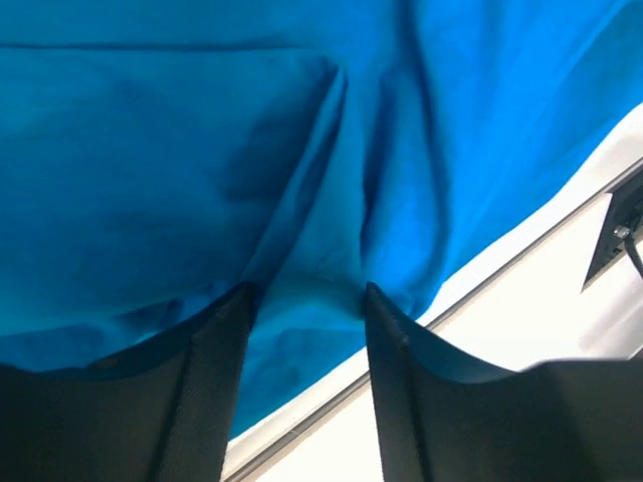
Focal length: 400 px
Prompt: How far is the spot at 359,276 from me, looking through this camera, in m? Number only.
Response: 0.167

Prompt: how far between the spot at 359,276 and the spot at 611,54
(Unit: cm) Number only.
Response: 16.4

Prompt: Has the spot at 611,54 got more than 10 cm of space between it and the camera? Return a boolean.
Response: true

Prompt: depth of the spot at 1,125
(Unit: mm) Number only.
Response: 94

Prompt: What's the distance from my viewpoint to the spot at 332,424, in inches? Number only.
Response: 9.7

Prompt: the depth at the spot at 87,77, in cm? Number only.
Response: 9.9

